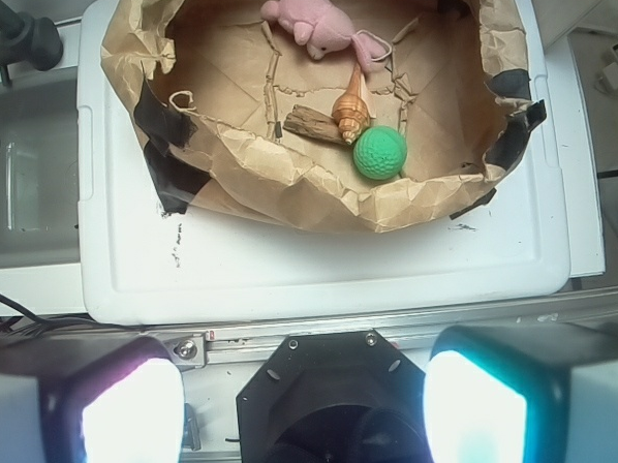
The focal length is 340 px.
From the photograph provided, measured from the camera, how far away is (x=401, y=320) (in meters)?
0.28

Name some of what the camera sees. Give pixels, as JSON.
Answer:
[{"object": "shell", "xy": [349, 107]}, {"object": "green ball", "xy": [379, 154]}]

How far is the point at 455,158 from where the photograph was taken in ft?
0.89

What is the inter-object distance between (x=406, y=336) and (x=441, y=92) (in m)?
0.20

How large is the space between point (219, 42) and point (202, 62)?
0.02 m

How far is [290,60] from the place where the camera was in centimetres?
27.8

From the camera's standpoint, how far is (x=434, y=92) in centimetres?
27.6

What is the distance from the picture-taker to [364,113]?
25.9cm

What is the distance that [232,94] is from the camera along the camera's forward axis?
274mm

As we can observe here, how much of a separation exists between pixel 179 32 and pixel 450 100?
228mm

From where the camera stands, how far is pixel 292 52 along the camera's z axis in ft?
0.91

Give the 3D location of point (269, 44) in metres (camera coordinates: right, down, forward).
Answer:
(-0.033, -0.154, 0.278)

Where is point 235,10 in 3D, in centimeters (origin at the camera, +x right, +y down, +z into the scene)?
(-6.1, -18.5, 27.6)

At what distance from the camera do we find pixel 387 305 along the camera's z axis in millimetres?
276

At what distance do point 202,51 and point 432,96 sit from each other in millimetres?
192
